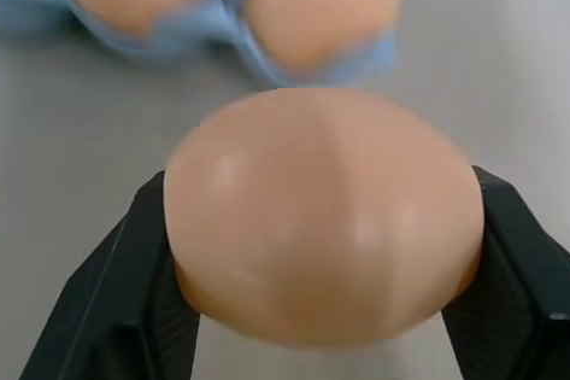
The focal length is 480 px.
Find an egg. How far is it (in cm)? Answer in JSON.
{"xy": [324, 215], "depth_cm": 6.1}
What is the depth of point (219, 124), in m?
0.073
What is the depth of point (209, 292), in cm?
6.4
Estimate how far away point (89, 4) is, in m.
0.116
